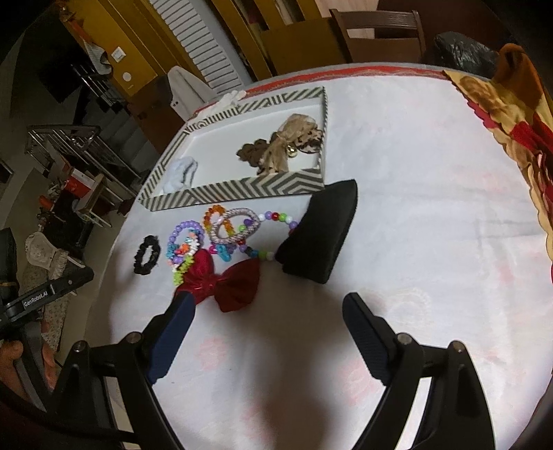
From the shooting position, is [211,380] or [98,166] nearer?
[211,380]

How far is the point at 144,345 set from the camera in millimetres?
64

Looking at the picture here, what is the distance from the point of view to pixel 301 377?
154 millimetres

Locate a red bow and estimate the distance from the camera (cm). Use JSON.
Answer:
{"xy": [221, 280], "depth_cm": 21.5}

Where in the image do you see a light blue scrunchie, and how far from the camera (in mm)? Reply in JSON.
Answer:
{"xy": [180, 172], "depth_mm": 321}

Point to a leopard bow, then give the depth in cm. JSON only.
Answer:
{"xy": [294, 138], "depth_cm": 25.2}

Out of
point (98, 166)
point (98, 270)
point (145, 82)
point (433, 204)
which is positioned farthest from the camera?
point (98, 270)

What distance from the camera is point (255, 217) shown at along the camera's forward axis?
0.241 metres

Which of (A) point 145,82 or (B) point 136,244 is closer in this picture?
(B) point 136,244

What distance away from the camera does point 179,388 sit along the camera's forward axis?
184mm

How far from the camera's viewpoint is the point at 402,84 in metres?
0.287

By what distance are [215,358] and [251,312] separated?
0.066m

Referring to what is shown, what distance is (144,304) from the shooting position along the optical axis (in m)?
0.265

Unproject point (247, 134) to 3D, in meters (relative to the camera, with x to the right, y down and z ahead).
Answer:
(-0.035, -0.188, 0.358)

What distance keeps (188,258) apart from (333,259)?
16.4 cm

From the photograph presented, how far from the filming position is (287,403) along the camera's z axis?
0.145 meters

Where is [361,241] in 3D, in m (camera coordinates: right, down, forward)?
(0.092, 0.004, 0.193)

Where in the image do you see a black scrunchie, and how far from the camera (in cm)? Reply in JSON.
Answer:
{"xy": [147, 254], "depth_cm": 31.2}

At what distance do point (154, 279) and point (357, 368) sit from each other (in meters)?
0.284

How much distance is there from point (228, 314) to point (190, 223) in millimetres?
149

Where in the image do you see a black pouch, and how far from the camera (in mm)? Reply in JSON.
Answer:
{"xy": [321, 232], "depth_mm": 185}

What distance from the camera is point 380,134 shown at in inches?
9.69

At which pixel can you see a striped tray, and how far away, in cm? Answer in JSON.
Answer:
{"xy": [241, 192], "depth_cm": 25.7}
